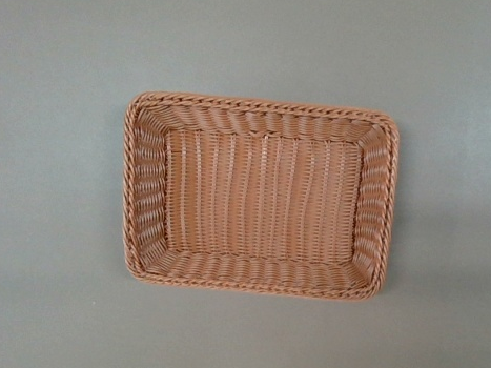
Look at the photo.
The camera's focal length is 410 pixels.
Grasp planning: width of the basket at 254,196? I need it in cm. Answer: 24.1 centimetres.
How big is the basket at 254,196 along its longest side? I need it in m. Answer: 0.340 metres.
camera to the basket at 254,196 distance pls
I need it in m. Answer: 0.574 metres.
